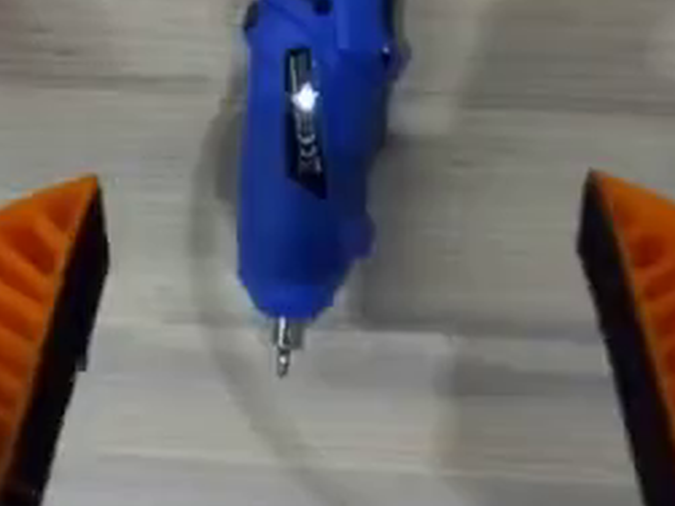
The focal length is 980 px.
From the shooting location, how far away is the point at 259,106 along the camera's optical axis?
1.089ft

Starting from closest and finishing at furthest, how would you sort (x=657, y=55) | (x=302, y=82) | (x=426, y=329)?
(x=302, y=82) < (x=657, y=55) < (x=426, y=329)

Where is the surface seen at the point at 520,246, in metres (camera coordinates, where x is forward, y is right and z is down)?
(0.379, 0.070, -0.003)

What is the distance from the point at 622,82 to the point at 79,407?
0.246 metres

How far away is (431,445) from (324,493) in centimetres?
4.7

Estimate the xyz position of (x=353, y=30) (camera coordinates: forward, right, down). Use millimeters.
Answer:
(323, 5, -74)

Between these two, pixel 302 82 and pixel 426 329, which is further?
pixel 426 329

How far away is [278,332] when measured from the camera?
38.4 cm

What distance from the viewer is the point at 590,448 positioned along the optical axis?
39.7 centimetres

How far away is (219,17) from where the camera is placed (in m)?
0.362

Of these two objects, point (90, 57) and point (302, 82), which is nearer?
point (302, 82)

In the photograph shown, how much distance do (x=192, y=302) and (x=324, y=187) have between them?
0.286 feet

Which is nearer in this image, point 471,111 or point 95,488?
point 471,111

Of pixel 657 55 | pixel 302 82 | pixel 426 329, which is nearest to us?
pixel 302 82

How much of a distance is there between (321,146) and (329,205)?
0.067 feet

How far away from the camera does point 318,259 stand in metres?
0.339

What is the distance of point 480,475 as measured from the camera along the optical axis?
401mm

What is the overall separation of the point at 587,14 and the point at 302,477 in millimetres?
211

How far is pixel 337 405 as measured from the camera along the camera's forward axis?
39.5 centimetres

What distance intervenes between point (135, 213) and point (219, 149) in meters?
0.041

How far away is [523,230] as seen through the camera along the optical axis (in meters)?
0.378

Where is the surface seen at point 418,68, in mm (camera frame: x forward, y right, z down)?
(365, 30, -69)

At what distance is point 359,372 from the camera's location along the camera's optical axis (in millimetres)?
392
